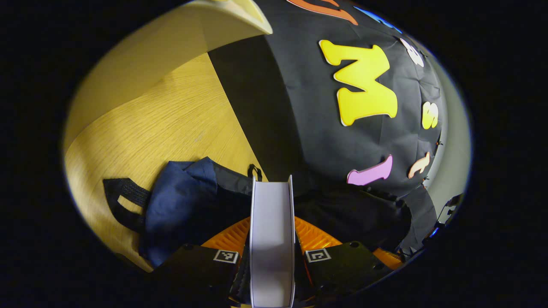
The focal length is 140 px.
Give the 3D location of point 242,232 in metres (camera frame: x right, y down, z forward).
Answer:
(-0.026, 0.075, 0.100)

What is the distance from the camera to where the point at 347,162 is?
0.539 meters

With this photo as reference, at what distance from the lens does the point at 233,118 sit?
411 mm

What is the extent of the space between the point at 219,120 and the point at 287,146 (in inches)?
10.96

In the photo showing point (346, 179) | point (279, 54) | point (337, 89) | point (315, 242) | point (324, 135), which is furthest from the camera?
point (346, 179)

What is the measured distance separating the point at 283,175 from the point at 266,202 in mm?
490

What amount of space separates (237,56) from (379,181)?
3.002ft

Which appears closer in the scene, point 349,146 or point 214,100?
point 214,100

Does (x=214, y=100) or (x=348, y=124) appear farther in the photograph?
(x=348, y=124)

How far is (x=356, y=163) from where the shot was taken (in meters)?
0.538

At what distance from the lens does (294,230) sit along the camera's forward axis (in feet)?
0.331

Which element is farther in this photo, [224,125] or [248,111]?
[248,111]

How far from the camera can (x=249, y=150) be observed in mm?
507

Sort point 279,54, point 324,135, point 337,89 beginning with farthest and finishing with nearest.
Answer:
point 324,135 → point 337,89 → point 279,54

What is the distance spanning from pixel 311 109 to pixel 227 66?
1.039 ft

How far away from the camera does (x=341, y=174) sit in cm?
58.2

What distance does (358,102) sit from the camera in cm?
38.2

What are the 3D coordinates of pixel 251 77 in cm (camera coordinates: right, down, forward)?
(-6.4, -27.7, 35.0)

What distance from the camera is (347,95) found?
1.222 feet

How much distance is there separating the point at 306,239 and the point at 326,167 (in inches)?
20.15

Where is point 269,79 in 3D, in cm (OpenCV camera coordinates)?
(-1.0, -26.8, 35.4)

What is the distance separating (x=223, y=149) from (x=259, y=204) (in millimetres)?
224

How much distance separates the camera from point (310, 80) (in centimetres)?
35.3
